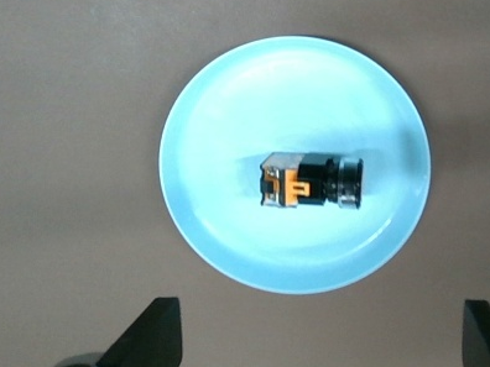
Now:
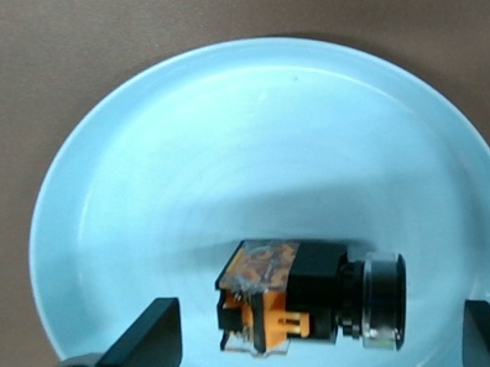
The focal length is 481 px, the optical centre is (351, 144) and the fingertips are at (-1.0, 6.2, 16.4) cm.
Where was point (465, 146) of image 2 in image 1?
[404, 107]
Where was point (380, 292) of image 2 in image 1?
[347, 176]
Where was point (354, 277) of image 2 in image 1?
[334, 167]
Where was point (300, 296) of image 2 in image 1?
[305, 175]
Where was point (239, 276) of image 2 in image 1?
[272, 163]
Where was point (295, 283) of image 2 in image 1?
[302, 168]
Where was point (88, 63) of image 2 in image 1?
[194, 48]
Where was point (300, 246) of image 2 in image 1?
[305, 154]
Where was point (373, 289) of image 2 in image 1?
[343, 174]
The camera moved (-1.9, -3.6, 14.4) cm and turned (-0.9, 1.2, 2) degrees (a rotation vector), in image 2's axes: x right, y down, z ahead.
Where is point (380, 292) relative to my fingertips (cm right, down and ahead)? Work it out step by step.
Same point in image 1: (347, 176)
Lens distortion: small
With the camera's turn undone = (347, 176) rotated by (0.9, -1.2, -2) degrees = (338, 169)
Parallax in y = 169 - 292 = -123 px
Pixels from centre = 169 - 144 = 25 px
Depth = (focal length × move down - pixels from centre × move ahead) / parallax = (481 × (-3.6) - 25 × 14.4) / (-123) = (-1731.6 - 360) / (-123) = -2091.6 / (-123) = 17.0 cm
Right of the camera = (x - centre x) × depth / focal length = (380 - 351) × 17.0 / 481 = 1.0 cm
Down from the camera = (y - centre y) × depth / focal length = (292 - 144) × 17.0 / 481 = 5.2 cm
From the fingertips = (right, down, depth) - fingertips = (1.0, 5.2, 17.0) - (-1.0, 6.2, 16.4) = (2.0, -1.0, 0.6) cm
Is that point where the fingertips would close? maybe
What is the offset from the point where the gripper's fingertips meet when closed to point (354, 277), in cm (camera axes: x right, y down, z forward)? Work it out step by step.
Same point in image 1: (334, 167)
Lens distortion: small
With the camera's turn undone = (334, 167) rotated by (0.9, -1.2, -2) degrees = (325, 160)
Parallax in y = 160 - 277 = -117 px
Pixels from centre = 160 - 144 = 16 px
Depth = (focal length × move down - pixels from centre × move ahead) / parallax = (481 × (-3.6) - 16 × 14.4) / (-117) = (-1731.6 - 230.4) / (-117) = -1962 / (-117) = 16.8 cm
Right of the camera = (x - centre x) × depth / focal length = (354 - 351) × 16.8 / 481 = 0.1 cm
Down from the camera = (y - centre y) × depth / focal length = (277 - 144) × 16.8 / 481 = 4.6 cm
From the fingertips = (right, down, depth) - fingertips = (0.1, 4.6, 16.8) - (-1.0, 6.2, 16.4) = (1.1, -1.6, 0.4) cm
Is that point where the fingertips would close? maybe
